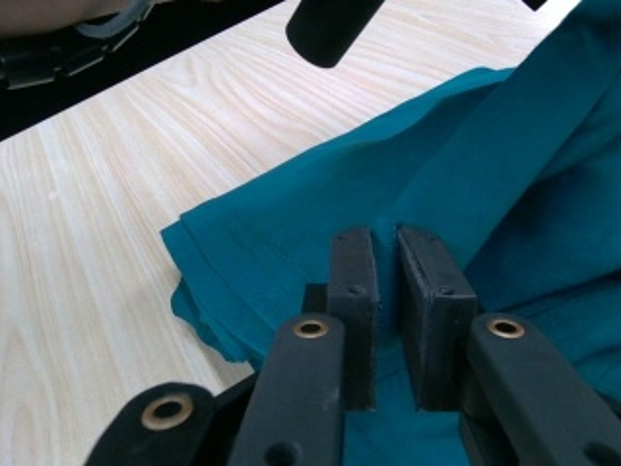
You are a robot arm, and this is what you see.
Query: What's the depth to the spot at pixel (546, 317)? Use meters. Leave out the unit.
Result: 0.158
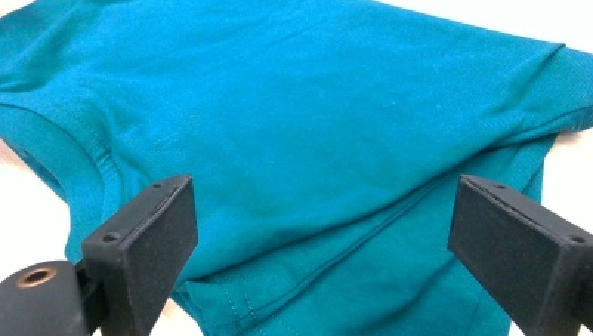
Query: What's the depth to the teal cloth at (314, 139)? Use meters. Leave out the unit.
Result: 0.164
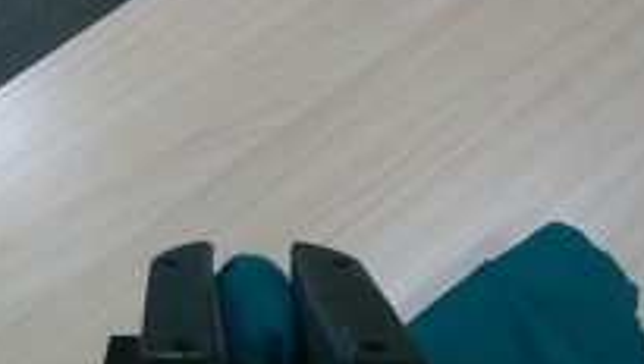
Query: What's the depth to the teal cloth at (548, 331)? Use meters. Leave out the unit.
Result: 0.232
